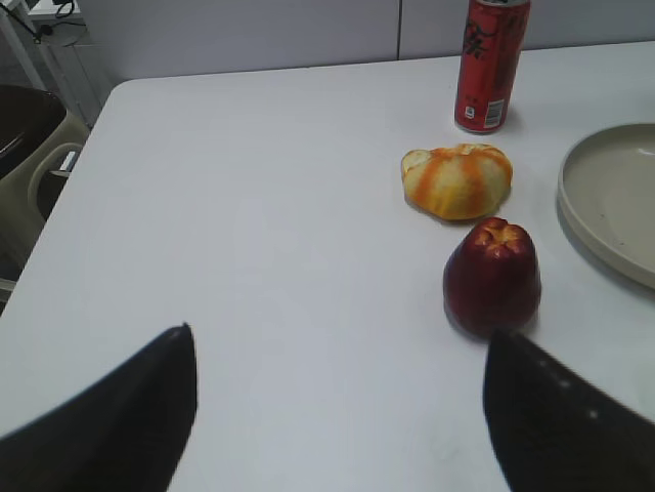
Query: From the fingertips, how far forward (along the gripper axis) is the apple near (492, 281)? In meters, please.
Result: ~0.198 m
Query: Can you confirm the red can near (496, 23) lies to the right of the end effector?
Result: yes
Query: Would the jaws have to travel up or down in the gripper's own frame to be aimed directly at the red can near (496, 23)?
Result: up
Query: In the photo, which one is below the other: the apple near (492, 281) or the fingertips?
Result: the fingertips
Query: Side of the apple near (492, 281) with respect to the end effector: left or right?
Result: right
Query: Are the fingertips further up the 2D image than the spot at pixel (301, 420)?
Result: yes
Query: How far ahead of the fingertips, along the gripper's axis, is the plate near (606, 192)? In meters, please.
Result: ~0.342 m
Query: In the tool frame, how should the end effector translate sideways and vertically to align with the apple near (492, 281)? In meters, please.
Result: 0.105 m right, 0.079 m down
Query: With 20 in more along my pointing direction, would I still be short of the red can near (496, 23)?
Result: no
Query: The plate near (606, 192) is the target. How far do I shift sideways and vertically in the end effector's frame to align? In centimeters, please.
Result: 24.8 cm right, 6.1 cm down
